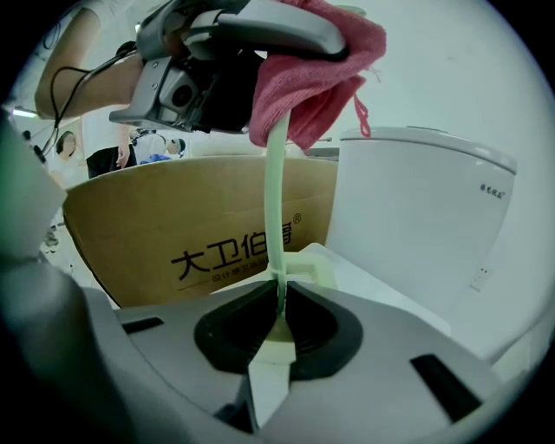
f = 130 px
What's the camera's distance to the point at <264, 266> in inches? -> 16.7 inches
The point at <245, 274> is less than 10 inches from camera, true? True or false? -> false
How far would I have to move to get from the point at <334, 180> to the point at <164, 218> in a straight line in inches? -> 20.6 inches
